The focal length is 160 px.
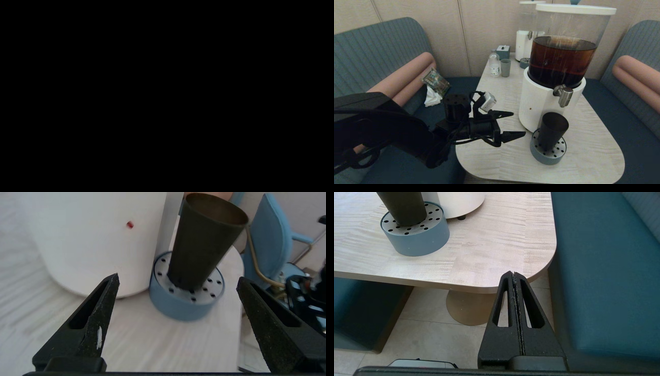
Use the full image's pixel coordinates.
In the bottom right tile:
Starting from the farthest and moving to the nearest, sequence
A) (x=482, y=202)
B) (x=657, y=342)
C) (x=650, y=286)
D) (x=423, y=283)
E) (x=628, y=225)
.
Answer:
(x=628, y=225)
(x=650, y=286)
(x=657, y=342)
(x=482, y=202)
(x=423, y=283)

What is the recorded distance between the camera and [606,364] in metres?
0.588

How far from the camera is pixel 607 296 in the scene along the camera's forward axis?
59.2 cm

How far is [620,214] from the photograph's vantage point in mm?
888

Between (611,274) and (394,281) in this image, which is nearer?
(394,281)

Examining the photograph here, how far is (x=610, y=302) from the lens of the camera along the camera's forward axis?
579 mm

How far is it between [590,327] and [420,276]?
20.90 inches

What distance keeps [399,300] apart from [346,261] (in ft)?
2.502

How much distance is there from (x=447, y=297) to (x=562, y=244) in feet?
2.650

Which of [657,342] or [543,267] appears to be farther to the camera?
[657,342]

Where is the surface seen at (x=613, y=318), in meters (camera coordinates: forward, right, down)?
(0.546, 0.395, 0.114)

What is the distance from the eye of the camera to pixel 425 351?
3.084ft

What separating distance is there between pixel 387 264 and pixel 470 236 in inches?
6.85

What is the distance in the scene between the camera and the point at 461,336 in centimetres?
98.2

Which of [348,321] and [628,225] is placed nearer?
[348,321]

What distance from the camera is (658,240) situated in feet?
2.613

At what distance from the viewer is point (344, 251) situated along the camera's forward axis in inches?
13.00

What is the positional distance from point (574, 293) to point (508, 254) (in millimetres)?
406

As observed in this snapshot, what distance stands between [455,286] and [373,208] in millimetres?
358

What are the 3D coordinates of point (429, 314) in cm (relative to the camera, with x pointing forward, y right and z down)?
(107.2, -44.9, 19.4)

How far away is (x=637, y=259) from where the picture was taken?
69.4 centimetres

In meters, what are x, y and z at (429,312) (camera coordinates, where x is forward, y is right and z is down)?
(1.084, -0.456, 0.179)

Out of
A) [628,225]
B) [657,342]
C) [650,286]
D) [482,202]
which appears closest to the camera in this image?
[482,202]
